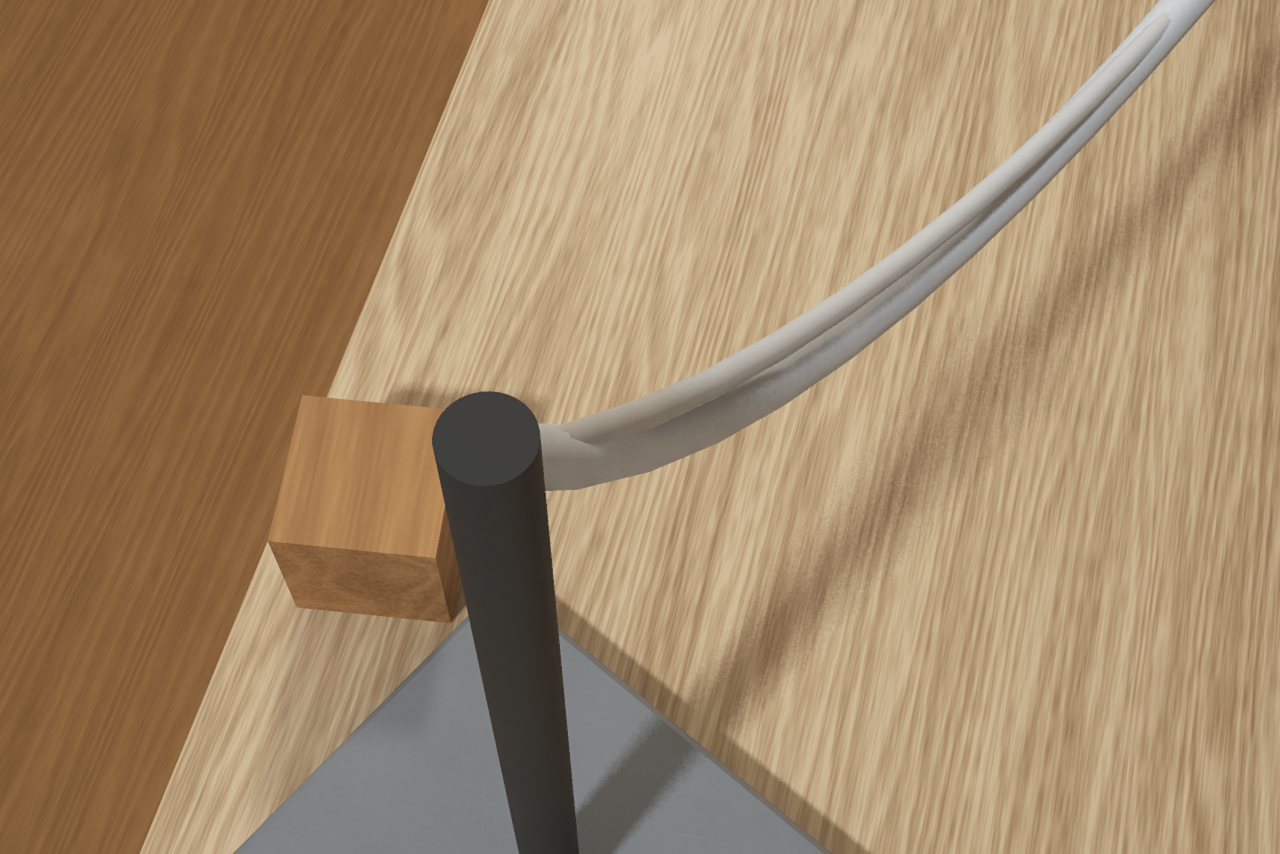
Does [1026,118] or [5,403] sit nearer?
[1026,118]

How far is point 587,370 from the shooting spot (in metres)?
0.48

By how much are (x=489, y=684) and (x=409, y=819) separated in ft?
0.49

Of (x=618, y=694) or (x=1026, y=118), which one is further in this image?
(x=1026, y=118)

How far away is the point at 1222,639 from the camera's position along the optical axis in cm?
44.0

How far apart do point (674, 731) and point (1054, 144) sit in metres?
0.17

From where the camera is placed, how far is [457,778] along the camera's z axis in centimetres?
40.5

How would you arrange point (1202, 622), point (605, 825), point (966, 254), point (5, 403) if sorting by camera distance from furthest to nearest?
point (5, 403)
point (1202, 622)
point (605, 825)
point (966, 254)

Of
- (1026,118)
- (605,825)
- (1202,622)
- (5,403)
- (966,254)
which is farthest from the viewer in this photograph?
(5,403)

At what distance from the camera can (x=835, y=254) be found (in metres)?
0.50

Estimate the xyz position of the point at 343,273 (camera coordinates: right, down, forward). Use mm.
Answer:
(-259, -134, 1465)

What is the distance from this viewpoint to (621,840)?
15.68 inches

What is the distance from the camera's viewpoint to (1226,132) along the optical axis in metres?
0.52

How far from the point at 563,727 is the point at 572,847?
0.243 ft

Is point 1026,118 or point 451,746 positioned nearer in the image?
point 451,746

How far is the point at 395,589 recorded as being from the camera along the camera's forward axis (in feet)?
1.39

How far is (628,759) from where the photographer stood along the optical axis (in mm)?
408

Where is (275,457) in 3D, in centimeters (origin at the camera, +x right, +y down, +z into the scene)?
(-29.9, 2.5, 137.6)

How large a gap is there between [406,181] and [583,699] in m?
1.15

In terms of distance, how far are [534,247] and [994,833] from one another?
212 mm

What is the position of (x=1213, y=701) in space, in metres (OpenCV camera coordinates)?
(0.148, 0.071, 0.432)

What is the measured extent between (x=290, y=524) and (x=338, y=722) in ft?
0.18

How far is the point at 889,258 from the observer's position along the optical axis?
0.30 meters
